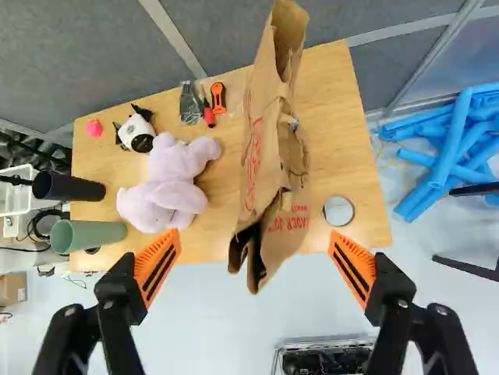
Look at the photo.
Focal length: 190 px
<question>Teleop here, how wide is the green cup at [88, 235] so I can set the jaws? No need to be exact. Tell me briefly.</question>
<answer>About 79 millimetres across.</answer>
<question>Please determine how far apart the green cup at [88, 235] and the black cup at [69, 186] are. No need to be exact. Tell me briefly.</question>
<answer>That's roughly 175 millimetres.</answer>
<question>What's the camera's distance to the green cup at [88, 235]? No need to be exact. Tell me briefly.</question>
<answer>Maybe 505 millimetres.</answer>
